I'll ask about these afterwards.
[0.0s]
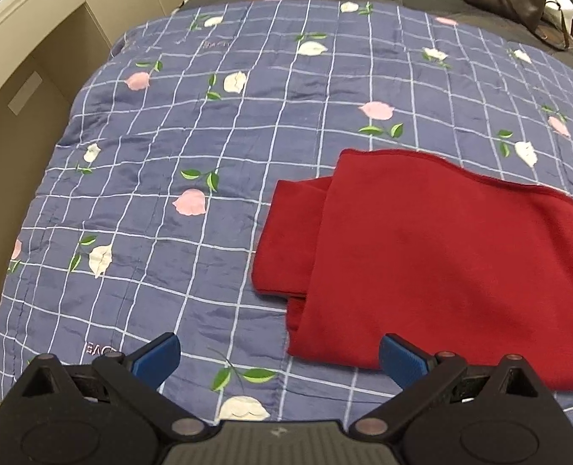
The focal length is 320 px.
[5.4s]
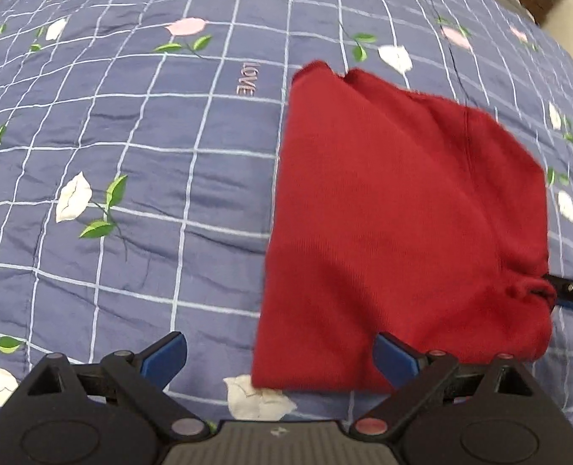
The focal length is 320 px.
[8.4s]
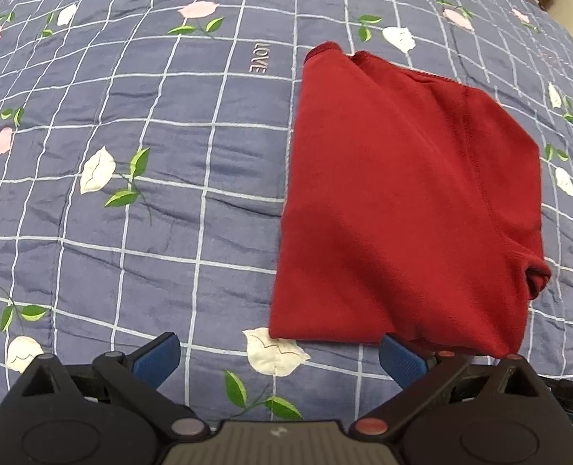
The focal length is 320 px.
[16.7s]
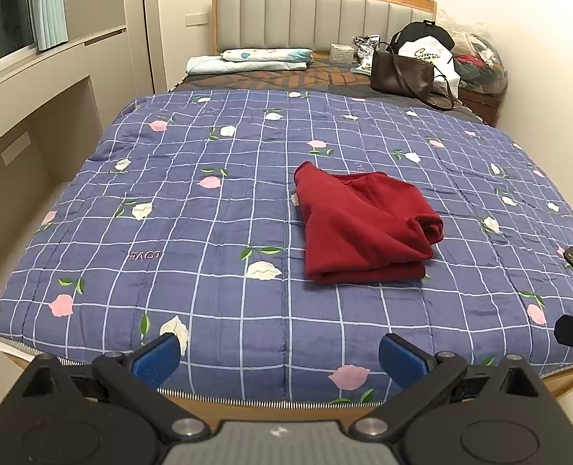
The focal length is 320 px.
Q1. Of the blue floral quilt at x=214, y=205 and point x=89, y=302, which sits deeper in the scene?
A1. blue floral quilt at x=214, y=205

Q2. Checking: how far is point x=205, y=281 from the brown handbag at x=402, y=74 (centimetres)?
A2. 128.4

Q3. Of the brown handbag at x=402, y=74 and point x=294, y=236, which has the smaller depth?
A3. point x=294, y=236

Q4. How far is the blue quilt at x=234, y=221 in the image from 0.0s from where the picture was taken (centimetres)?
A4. 38.3

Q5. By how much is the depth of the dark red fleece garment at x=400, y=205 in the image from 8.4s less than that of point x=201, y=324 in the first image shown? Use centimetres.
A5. 12.5

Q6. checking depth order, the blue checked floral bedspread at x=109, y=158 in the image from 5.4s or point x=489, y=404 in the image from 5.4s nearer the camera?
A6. point x=489, y=404 in the image from 5.4s

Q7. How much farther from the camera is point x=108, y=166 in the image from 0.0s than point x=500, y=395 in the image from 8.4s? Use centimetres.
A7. 40.4

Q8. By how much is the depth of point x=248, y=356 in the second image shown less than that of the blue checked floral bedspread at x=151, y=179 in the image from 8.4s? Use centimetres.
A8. 5.0

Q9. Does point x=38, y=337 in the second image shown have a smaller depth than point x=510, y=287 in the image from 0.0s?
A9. yep

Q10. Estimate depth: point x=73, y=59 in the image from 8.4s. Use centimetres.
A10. 29.7

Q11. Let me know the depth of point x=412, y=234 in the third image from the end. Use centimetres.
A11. 18.8

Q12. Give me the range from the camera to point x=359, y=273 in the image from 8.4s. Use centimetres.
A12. 19.9

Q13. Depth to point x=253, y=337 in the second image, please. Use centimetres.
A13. 21.0

